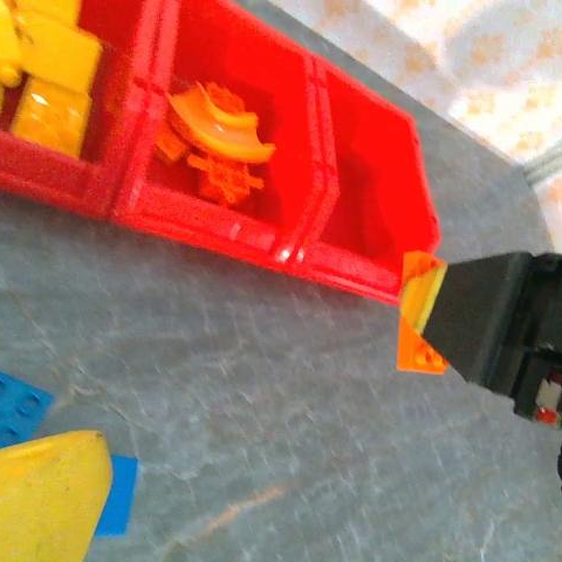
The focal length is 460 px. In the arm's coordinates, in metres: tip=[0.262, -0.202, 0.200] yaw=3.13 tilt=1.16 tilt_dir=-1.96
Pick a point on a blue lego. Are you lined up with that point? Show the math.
Blue lego: pixel (1, 410)
Where the gripper would land if it went straight down: (81, 518)
Gap right in the image ≈ -0.048 m
Gap up in the image ≈ 0.038 m
Image right, in the arm's axes = (cos(yaw), sin(yaw)) = (cos(3.13), sin(3.13)) = (-1.000, 0.012)
Image up, in the arm's axes = (-sin(yaw), cos(yaw)) = (-0.012, -1.000)
Move = gap right * image right + gap up * image up = -0.048 * (-1.000, 0.012) + 0.038 * (-0.012, -1.000) = (0.048, -0.039) m
New position = tip + move = (0.262, -0.202) + (0.048, -0.039) = (0.310, -0.241) m
Length of the move = sqrt(0.048^2 + (-0.039)^2) = 0.062 m
Lined up (within 0.02 m)? 0.062 >= 0.02, so no
